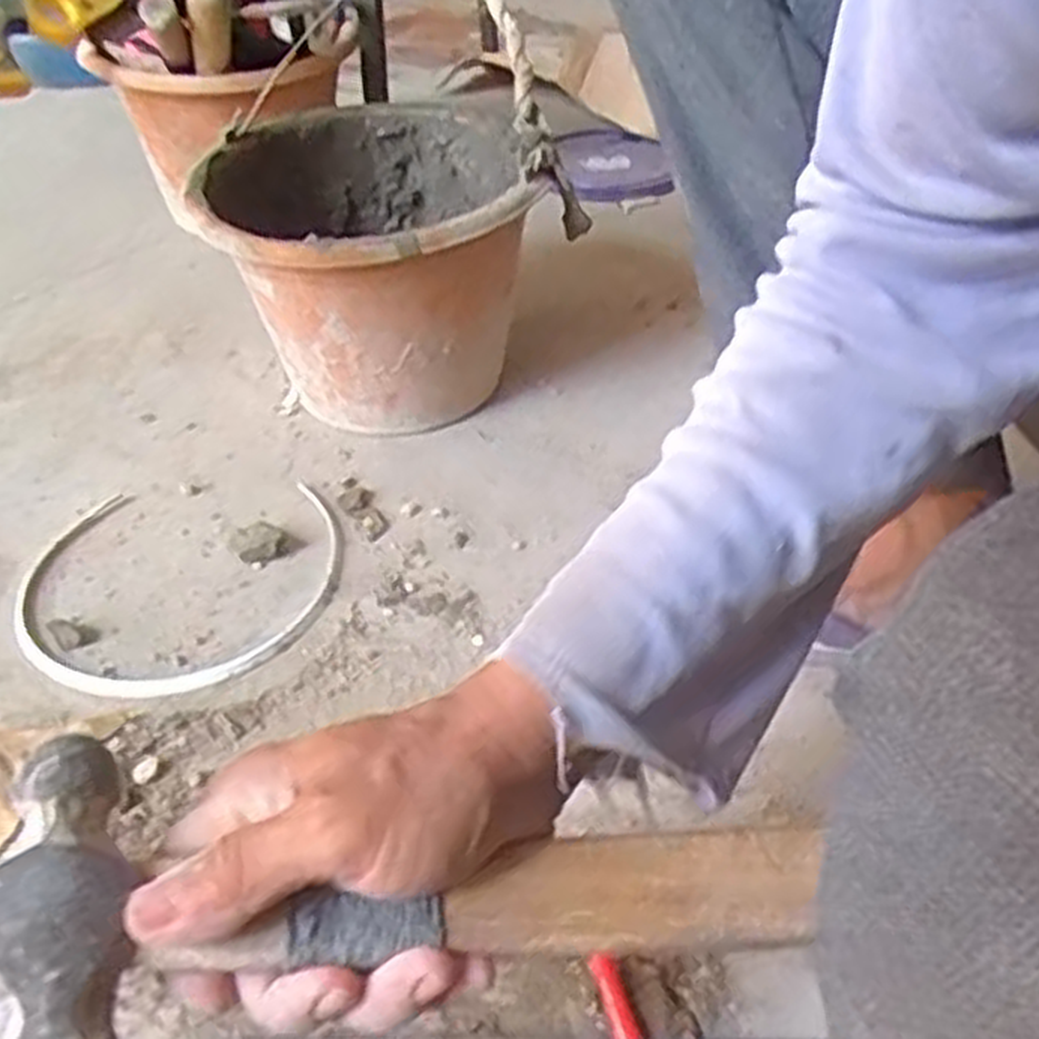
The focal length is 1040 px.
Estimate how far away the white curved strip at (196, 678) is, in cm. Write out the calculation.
Opposite edges: (12, 606), (337, 583)
Physical span ≈ 20.1 cm
Span in pixels = √((337 - 12)² + (606 - 583)²) = 326 px
Distance = focal length · physical span / span in pixels = 1040 · 20.1 / 326 = 64.1 cm
